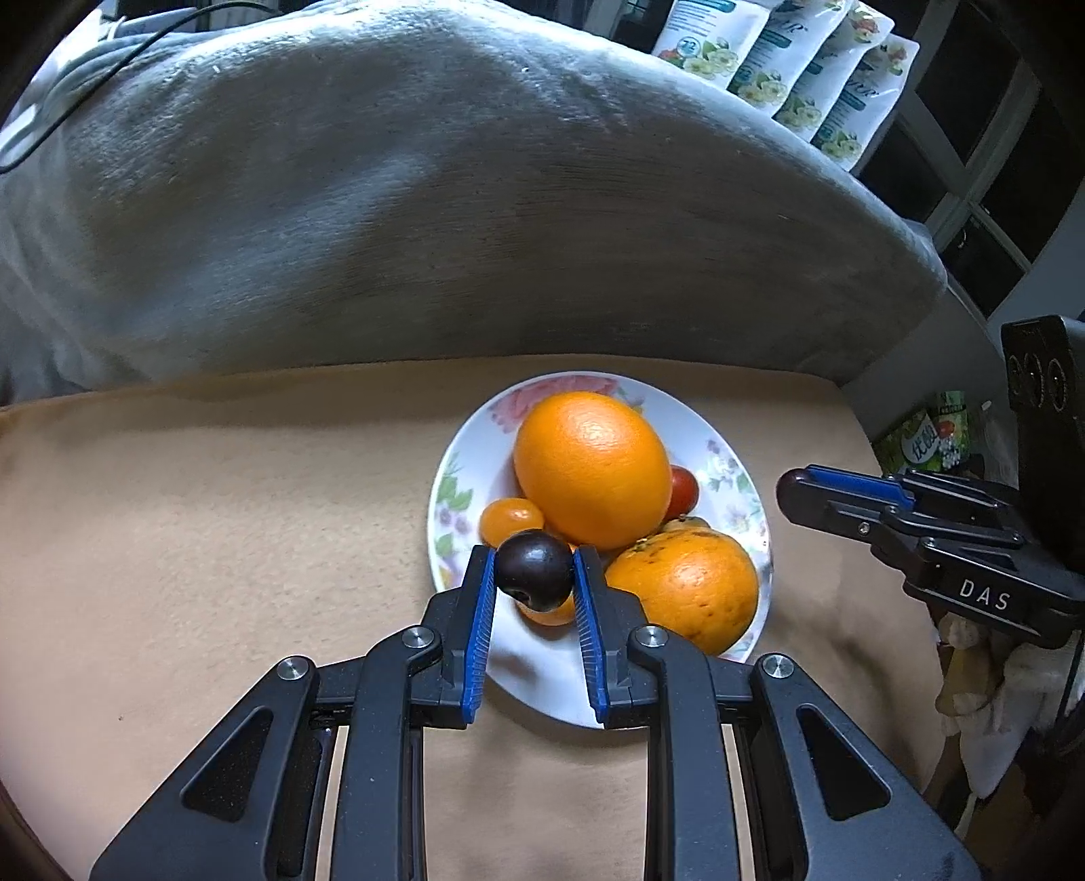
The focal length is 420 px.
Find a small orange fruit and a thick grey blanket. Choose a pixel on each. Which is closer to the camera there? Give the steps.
Small orange fruit: pixel (589, 460), depth ≈ 16.2 cm
Thick grey blanket: pixel (337, 181), depth ≈ 11.9 cm
Comparison: 11.9 < 16.2
Closer to the camera: thick grey blanket
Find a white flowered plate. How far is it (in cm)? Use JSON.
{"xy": [533, 662], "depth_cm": 15.5}
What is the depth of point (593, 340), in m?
0.240
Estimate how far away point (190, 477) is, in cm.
16.5
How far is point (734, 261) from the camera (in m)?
0.201
